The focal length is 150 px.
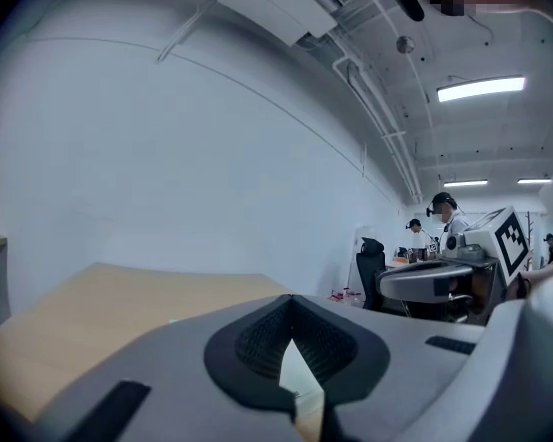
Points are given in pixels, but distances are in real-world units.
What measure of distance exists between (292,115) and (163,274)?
161.5 centimetres

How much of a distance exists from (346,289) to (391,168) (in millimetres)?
3376

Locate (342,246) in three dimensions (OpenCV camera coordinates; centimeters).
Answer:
(81.2, 31.9, 173.7)

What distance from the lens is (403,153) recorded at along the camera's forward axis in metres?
2.202

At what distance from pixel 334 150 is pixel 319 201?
735mm

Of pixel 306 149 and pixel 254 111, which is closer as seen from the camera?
pixel 254 111

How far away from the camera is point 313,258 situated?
1.441 m

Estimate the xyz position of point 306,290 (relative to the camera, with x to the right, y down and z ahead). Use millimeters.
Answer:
(287, 689, 1386)

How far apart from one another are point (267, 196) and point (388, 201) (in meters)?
3.123

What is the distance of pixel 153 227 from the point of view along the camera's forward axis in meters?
0.730

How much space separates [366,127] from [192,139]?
2954mm

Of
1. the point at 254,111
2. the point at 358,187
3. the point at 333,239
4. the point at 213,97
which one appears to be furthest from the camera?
the point at 358,187

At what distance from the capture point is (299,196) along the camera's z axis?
1.330 metres

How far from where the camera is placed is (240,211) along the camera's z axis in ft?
3.374

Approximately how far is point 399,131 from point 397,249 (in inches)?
124.43

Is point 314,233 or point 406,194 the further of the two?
point 406,194

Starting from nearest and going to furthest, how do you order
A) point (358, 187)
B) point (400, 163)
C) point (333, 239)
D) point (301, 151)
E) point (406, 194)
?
point (301, 151) → point (333, 239) → point (358, 187) → point (400, 163) → point (406, 194)

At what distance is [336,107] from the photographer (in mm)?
1728

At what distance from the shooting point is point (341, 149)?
1743 millimetres

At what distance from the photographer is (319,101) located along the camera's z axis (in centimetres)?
152.1

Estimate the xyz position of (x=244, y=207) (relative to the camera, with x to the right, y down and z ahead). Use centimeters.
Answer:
(-22.3, -9.4, 104.3)

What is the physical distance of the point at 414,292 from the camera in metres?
0.106

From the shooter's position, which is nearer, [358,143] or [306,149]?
[306,149]
